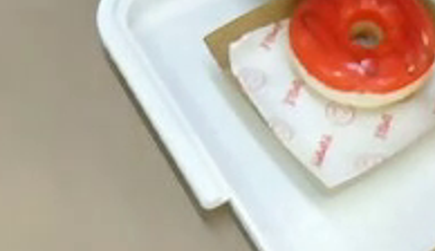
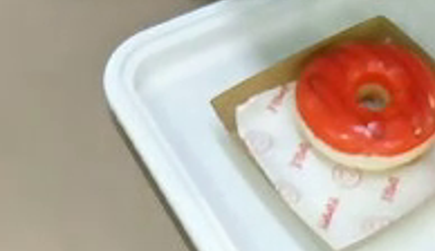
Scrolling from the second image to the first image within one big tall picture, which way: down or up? Down.
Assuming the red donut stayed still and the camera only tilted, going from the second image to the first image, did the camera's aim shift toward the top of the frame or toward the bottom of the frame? Toward the bottom of the frame.
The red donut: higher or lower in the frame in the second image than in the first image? Lower.
